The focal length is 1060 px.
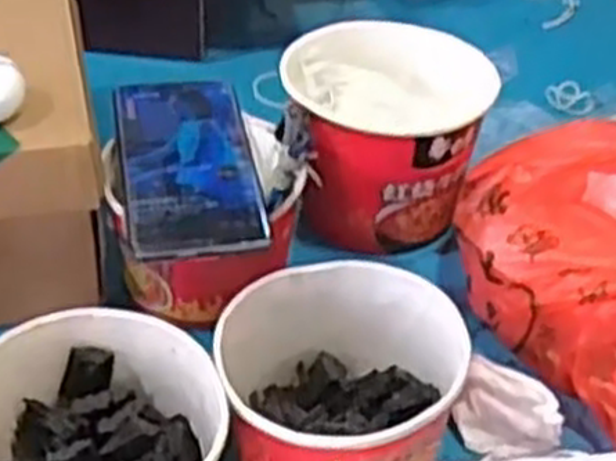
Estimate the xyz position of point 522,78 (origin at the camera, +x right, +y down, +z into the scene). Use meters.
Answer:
(0.175, -0.124, 0.858)

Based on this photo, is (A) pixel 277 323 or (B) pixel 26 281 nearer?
(A) pixel 277 323

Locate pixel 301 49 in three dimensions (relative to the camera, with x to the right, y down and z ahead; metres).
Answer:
(-0.004, -0.116, 0.682)

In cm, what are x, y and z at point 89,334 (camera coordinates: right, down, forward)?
(-10.3, 4.9, 51.3)

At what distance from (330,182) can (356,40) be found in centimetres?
10.0

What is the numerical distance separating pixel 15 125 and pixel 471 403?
0.278 meters

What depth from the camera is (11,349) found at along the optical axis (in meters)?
0.496

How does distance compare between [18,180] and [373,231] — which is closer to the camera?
[18,180]

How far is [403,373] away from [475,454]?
57 mm

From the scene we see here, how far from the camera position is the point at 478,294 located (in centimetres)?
60.8

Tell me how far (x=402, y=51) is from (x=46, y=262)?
0.260 meters

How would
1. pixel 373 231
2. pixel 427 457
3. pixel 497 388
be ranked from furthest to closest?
pixel 373 231, pixel 497 388, pixel 427 457

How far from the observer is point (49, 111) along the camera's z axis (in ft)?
1.881

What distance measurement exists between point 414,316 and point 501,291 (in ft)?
0.243

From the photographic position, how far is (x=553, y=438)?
539 mm

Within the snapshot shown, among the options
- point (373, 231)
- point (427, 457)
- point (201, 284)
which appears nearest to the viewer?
point (427, 457)

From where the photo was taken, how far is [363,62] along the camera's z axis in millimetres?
688

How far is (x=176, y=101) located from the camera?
2.102ft

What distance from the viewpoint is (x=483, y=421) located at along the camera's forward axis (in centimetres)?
55.2

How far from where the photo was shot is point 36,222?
575 mm

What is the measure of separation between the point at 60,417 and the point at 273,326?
110 millimetres

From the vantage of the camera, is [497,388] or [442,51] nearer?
[497,388]

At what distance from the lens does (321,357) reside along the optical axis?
556mm
